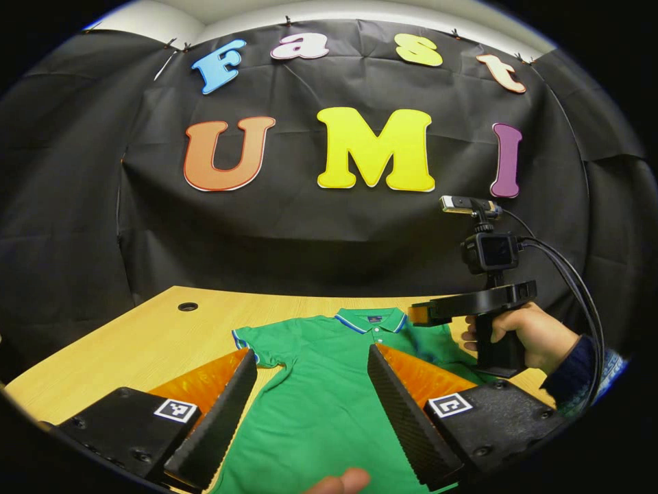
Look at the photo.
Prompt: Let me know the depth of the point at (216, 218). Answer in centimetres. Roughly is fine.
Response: ~58 centimetres

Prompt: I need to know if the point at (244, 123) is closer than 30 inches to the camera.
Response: yep

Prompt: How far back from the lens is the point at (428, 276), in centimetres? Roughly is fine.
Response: ~61 centimetres

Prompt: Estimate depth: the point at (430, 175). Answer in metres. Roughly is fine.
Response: ~0.54 metres

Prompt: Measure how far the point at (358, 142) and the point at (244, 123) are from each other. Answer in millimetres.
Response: ~345 millimetres

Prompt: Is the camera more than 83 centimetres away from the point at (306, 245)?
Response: nope

